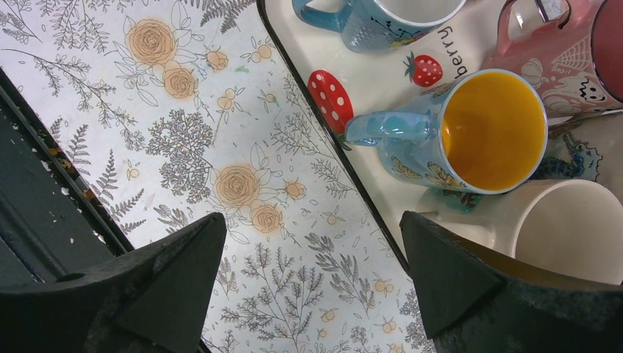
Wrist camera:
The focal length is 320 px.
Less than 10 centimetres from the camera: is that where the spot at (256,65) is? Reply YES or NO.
NO
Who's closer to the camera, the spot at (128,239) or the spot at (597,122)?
The spot at (597,122)
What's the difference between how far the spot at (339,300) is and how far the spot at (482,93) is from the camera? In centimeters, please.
Approx. 8.7 centimetres
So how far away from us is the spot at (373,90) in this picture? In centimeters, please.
Approx. 31.4 centimetres
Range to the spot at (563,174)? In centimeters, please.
Approx. 25.4 centimetres
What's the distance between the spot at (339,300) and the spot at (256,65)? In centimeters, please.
Approx. 24.5 centimetres
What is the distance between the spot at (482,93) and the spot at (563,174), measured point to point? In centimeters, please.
Approx. 9.7 centimetres
